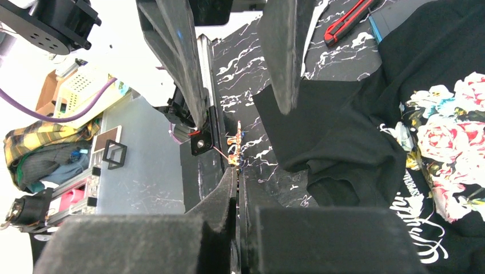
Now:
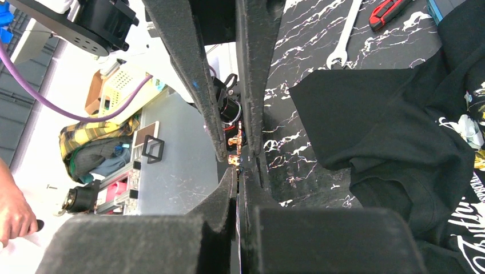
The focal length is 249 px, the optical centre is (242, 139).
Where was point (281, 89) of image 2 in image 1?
[245, 96]
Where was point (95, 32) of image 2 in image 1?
[56, 29]
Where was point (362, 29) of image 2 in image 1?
[318, 45]
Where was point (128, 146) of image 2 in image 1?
[87, 151]
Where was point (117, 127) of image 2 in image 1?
[74, 131]
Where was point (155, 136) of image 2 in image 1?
[117, 141]
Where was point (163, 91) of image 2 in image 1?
[127, 95]
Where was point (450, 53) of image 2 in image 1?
[388, 69]
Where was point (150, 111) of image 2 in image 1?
[111, 116]
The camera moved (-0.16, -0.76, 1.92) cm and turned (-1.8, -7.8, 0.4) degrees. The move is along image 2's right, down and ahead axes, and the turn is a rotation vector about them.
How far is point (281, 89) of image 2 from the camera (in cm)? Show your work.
Same point in image 1: (245, 96)
Lens distortion: small
Without the rotation = (245, 96) rotated by (1.8, 7.8, -0.4) degrees = (279, 87)
Disparity in x = 279 - 281 = -2 px, too small to triangulate
Depth by eye ~ 59.1 cm
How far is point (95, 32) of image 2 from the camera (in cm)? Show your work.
Same point in image 1: (56, 29)
Lens distortion: small
Without the rotation = (56, 29) rotated by (1.8, 7.8, -0.4) degrees = (101, 31)
Disparity in x = 101 - 95 = 6 px, too small to triangulate
Depth by eye ~ 34.0 cm
